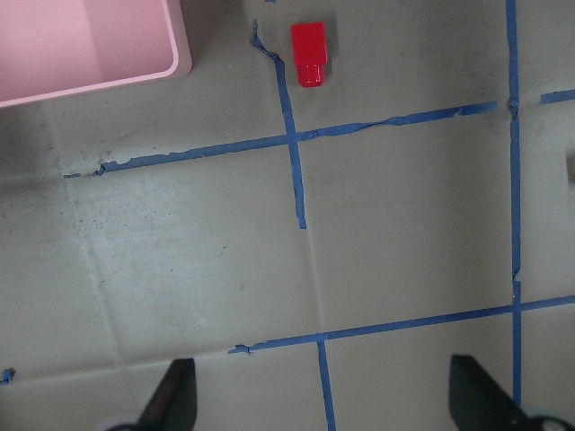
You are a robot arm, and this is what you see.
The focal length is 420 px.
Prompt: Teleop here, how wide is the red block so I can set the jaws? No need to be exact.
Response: roughly 0.03m

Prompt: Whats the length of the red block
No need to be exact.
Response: roughly 0.06m

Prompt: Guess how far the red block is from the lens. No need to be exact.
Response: roughly 0.40m

